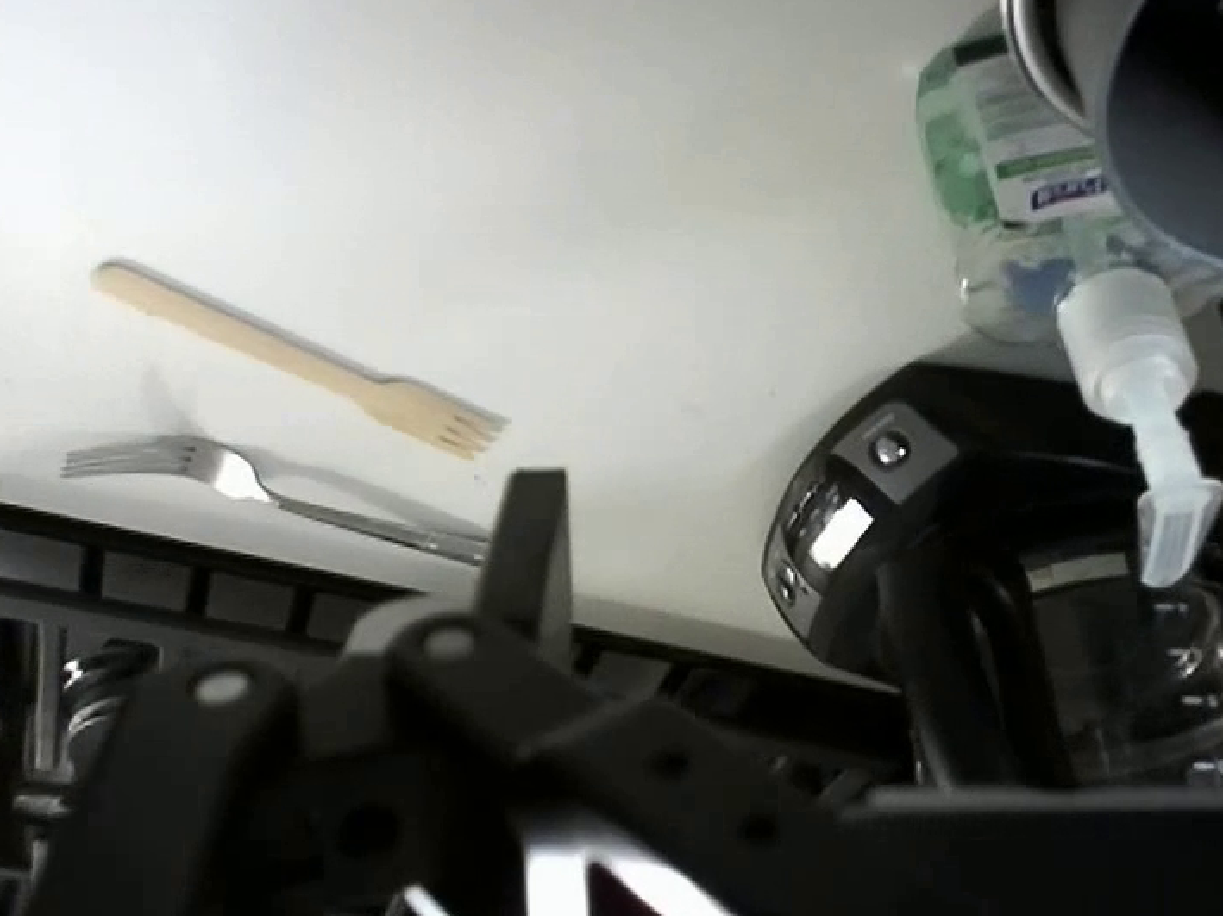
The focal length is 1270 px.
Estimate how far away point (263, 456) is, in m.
0.523
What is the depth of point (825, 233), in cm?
44.4
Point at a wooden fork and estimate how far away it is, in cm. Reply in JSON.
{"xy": [411, 406], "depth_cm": 50.2}
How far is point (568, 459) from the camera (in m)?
0.526
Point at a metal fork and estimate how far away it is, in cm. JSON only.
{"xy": [195, 458], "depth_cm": 52.0}
